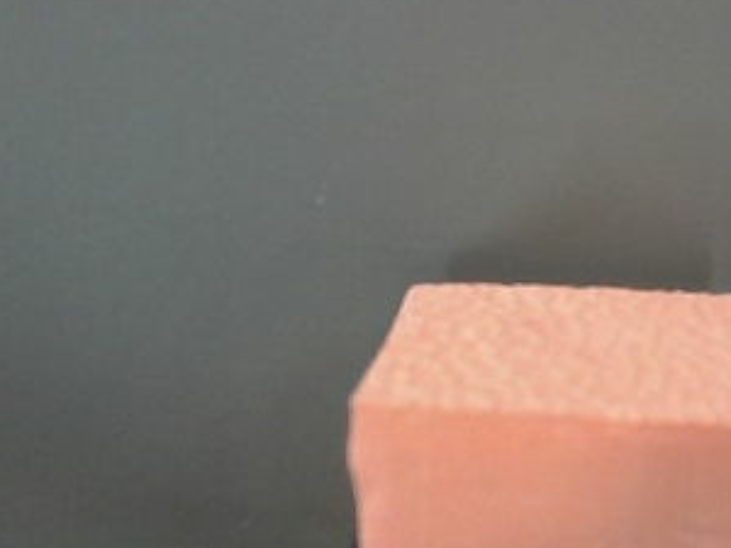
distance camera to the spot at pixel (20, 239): 18.0 centimetres
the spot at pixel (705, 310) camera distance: 15.6 centimetres
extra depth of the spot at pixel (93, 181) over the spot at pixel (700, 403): 6.6 centimetres
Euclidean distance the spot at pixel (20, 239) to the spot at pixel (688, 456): 11.2 centimetres
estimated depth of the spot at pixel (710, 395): 11.4 centimetres
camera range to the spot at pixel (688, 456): 10.6 centimetres
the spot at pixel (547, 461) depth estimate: 10.8 centimetres
